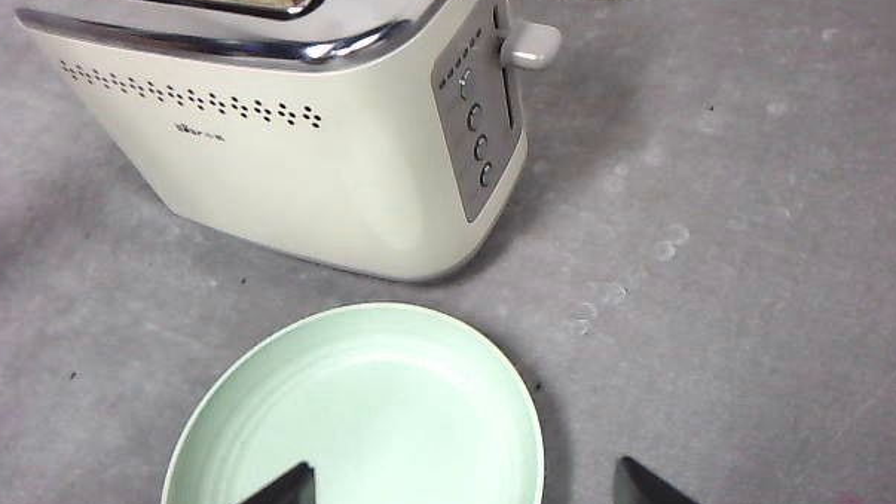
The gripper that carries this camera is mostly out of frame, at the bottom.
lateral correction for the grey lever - right
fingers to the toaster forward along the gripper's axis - 8.5 inches
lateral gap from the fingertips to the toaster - 2.3 inches left
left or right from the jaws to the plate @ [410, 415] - left
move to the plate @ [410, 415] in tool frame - 1.2 inches left, 4.6 inches down, 9.1 inches forward
